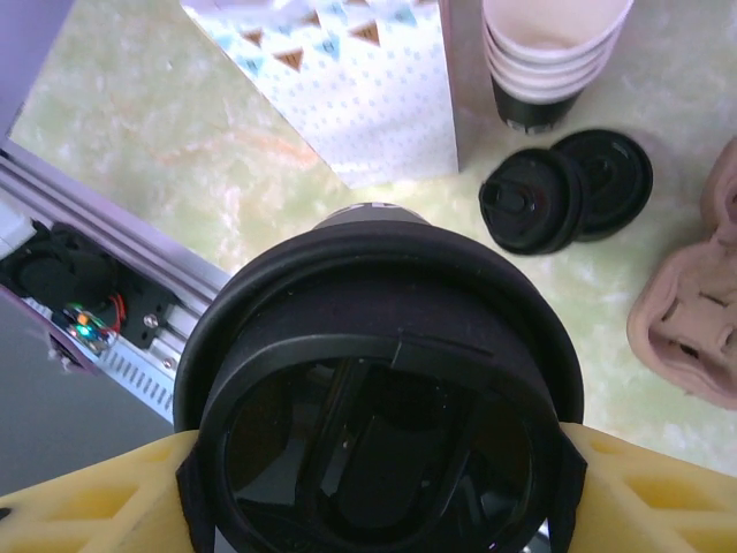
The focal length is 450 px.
(1) For this image, is the takeout coffee @ x=374, y=380 less than 5 in away from the camera? True or false?
Solution: True
(2) What distance is the patterned paper bag @ x=344, y=81 from the camera at in inches?
Solution: 10.2 in
(3) In this picture, how far from the camera is the point at x=515, y=48 in inches?
Solution: 10.7 in
(4) Can you measure the patterned paper bag @ x=344, y=81 to the brown pulp carrier @ x=691, y=311 in inches?
Solution: 12.5 in
(5) Which is closer to where the photo was taken from, the point at x=221, y=116 or the brown pulp carrier @ x=691, y=311?
Solution: The brown pulp carrier @ x=691, y=311
(6) What distance is the point at x=542, y=212 from the camera at in inches?
Solution: 13.5 in
